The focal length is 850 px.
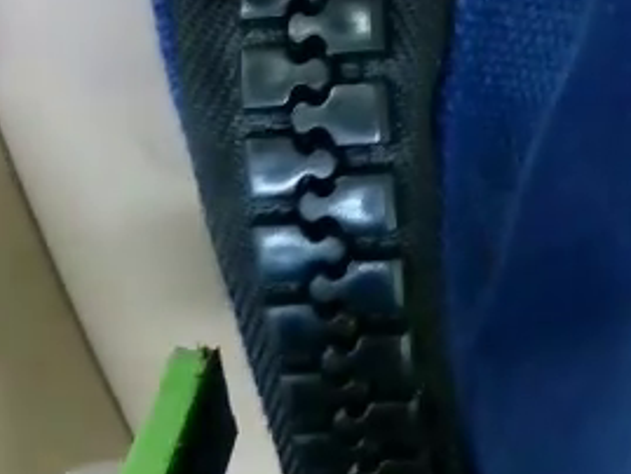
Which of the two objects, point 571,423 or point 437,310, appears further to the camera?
point 571,423

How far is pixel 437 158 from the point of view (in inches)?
3.01

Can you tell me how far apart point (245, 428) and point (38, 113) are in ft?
0.311

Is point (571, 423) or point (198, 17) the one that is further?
point (571, 423)

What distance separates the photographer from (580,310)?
12.5 centimetres

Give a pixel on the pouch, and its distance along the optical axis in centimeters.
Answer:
[446, 111], 7.5 centimeters

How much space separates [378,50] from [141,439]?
0.074m

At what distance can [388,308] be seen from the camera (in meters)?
0.081

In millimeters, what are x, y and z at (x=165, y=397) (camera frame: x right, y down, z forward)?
(-23, 25, 128)

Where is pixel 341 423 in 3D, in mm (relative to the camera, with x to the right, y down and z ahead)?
(2, 20, 89)

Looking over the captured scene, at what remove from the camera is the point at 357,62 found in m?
0.071

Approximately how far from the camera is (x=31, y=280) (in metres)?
0.178

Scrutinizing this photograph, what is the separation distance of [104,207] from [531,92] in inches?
5.07

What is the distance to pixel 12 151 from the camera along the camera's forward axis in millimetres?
181

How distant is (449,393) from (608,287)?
0.056m

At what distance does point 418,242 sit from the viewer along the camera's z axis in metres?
0.078

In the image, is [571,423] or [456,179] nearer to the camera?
[456,179]

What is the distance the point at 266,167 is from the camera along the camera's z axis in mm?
76
